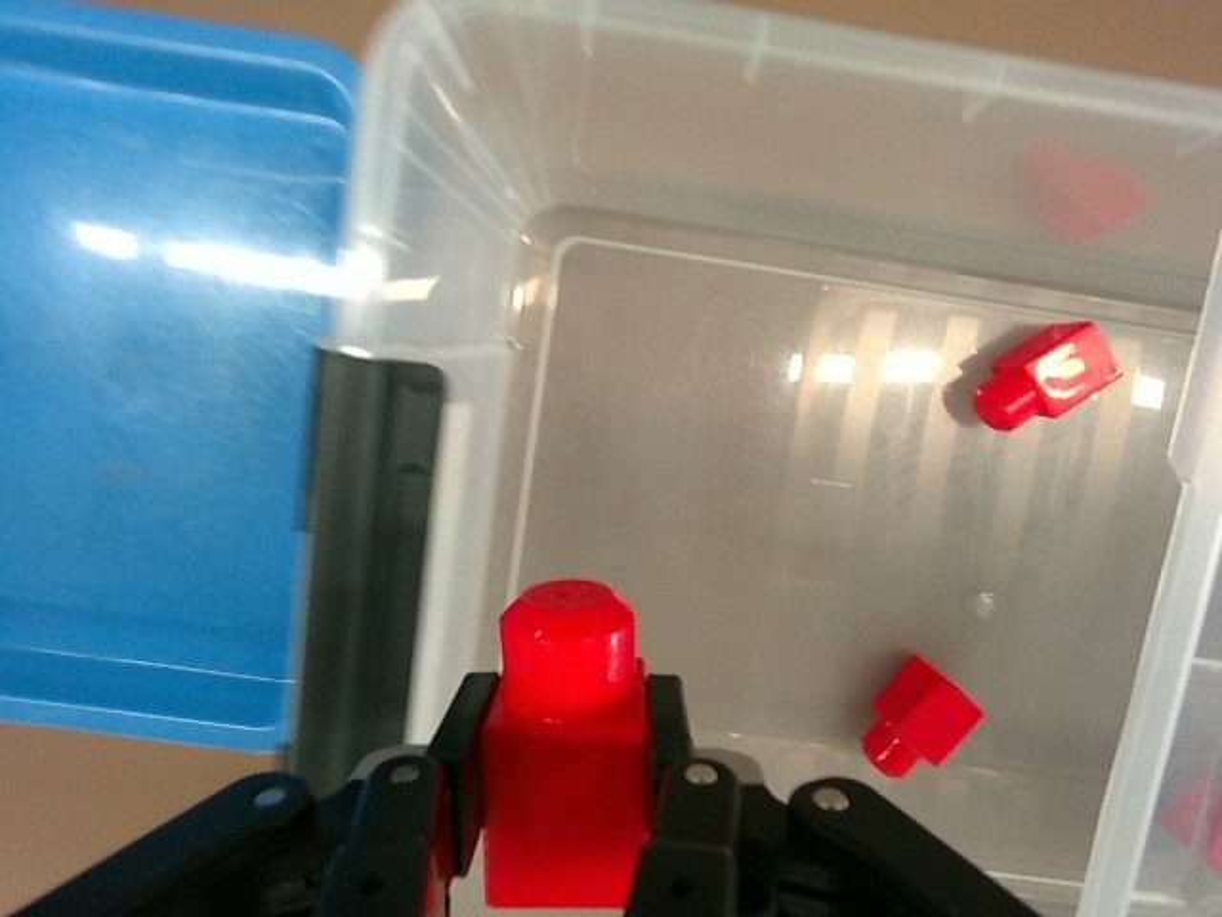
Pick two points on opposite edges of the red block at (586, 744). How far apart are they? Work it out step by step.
Actual span ≈ 3.0 cm
Edges: (484, 744), (646, 744)
Apparent span = 646 - 484 = 162 px
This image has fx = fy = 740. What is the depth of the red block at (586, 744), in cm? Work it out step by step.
Distance from the camera = focal length · actual span / apparent span = 740 · 3.0 / 162 = 13.7 cm
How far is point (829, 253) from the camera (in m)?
0.355
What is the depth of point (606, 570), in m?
0.379
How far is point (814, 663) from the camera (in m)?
0.389
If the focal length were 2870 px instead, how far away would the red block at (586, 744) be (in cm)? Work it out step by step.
Distance from the camera = focal length · actual span / apparent span = 2870 · 3.0 / 162 = 53.1 cm
